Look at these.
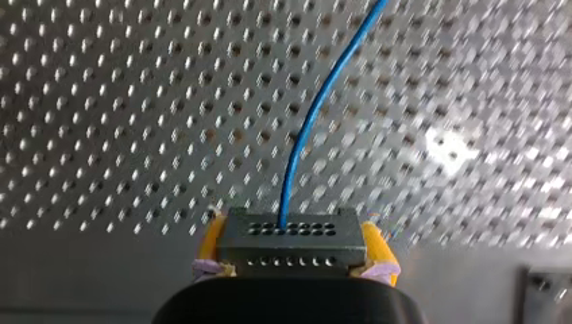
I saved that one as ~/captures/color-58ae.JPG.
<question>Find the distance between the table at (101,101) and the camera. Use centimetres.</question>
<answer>28.3</answer>
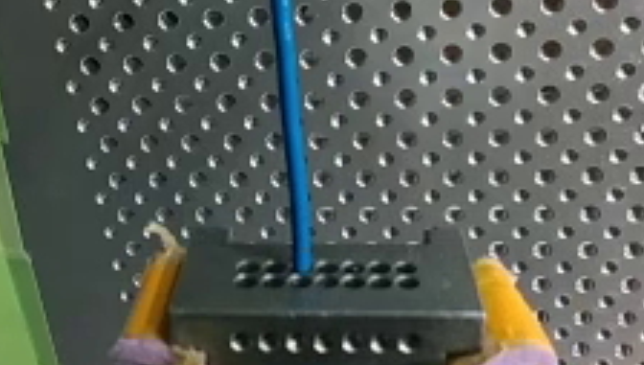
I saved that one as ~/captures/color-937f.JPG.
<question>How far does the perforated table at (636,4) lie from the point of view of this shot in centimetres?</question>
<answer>34.0</answer>
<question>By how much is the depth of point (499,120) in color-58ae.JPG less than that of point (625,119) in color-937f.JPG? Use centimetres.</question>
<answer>9.0</answer>
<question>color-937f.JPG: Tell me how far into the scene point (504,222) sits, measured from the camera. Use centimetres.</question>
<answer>40.0</answer>
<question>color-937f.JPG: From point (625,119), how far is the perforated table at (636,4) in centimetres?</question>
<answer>5.1</answer>
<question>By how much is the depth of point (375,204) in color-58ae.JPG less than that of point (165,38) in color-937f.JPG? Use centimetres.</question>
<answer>8.5</answer>
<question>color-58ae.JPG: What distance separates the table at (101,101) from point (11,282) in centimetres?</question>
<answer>15.5</answer>
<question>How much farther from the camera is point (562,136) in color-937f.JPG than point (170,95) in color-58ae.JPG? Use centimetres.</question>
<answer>9.3</answer>
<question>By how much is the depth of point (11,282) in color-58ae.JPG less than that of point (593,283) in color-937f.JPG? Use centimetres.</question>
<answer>10.7</answer>
